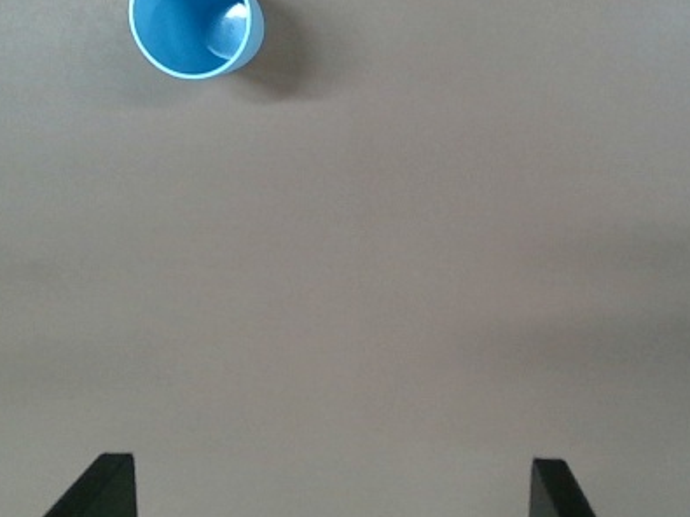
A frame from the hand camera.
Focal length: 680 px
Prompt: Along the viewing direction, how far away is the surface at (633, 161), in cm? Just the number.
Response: 52.8

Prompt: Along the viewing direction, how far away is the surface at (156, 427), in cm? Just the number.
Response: 62.2

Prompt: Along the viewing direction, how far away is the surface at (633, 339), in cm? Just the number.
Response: 56.6

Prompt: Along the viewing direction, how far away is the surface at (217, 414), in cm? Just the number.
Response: 61.4

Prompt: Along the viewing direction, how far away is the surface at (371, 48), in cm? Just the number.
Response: 52.3

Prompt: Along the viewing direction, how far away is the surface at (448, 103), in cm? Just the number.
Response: 52.9

